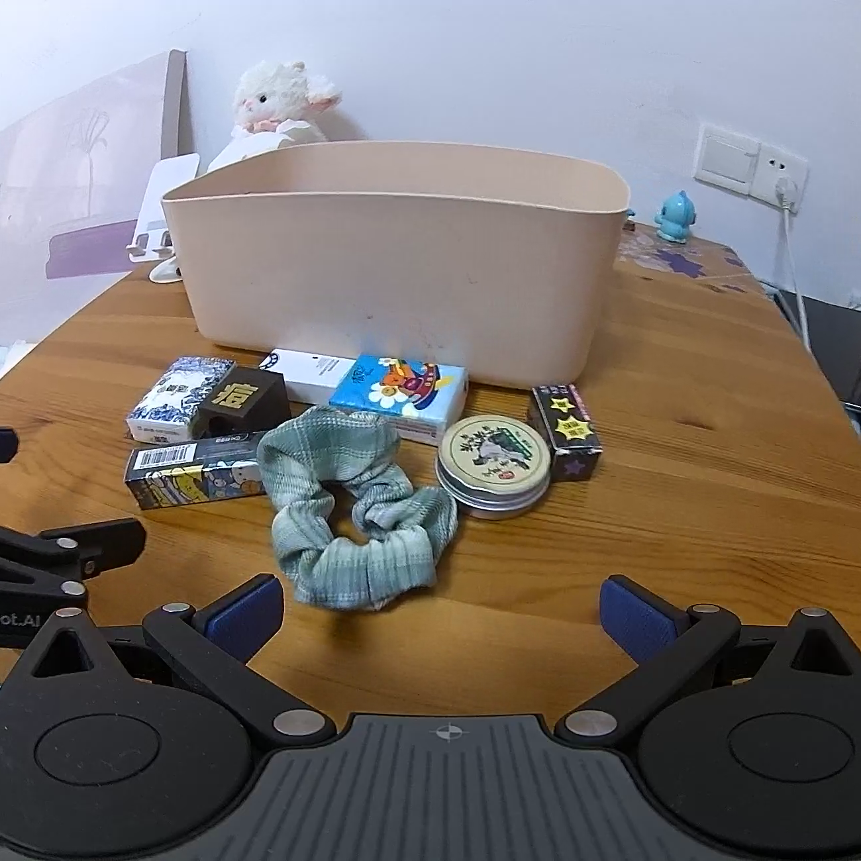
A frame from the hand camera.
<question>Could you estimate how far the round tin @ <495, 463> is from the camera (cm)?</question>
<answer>Approximately 22.4 cm</answer>
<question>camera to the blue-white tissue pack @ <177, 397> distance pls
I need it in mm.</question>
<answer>Approximately 254 mm</answer>
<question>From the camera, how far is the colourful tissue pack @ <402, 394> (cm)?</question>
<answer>Approximately 25.7 cm</answer>
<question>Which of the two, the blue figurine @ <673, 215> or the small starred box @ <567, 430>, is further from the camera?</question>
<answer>The blue figurine</answer>
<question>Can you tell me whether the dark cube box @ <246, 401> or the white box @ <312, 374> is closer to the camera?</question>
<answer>The dark cube box</answer>
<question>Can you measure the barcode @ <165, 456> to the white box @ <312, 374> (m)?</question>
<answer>Approximately 0.100 m</answer>
